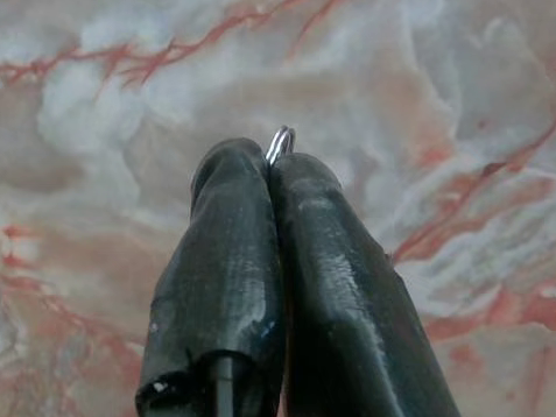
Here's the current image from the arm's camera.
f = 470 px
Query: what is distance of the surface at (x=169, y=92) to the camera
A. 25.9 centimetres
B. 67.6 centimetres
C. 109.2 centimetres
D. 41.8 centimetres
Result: A
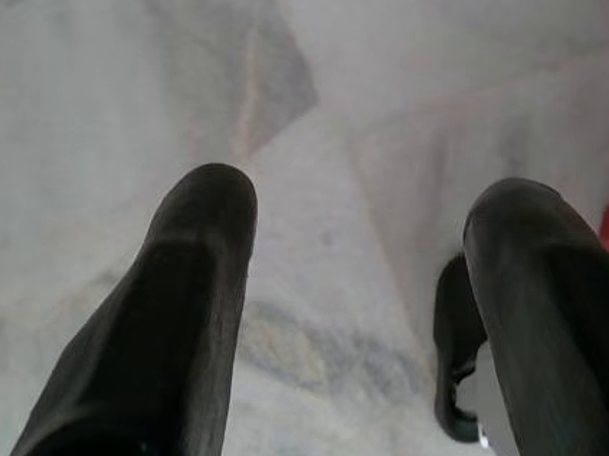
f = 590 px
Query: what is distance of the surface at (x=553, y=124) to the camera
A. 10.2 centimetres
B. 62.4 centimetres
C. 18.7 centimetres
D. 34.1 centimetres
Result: B
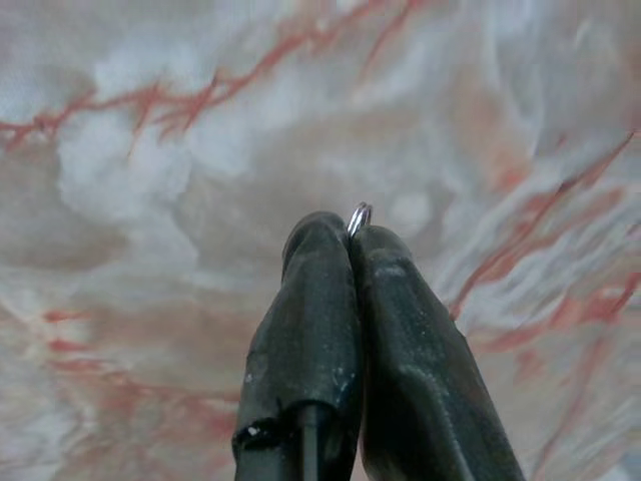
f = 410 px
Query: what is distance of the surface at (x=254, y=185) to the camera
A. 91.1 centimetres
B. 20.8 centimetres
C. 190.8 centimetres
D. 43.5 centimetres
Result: B
